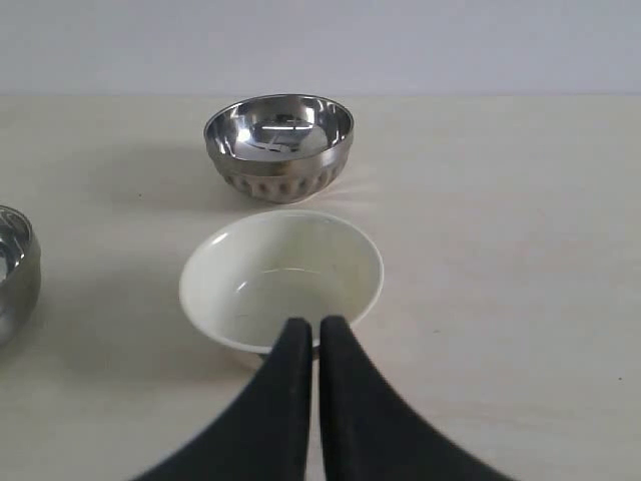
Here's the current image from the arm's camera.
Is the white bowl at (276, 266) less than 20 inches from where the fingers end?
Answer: Yes
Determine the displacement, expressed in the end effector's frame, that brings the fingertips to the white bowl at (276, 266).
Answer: 1.1 inches left, 3.6 inches down and 9.4 inches forward
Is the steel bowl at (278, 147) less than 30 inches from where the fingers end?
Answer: Yes
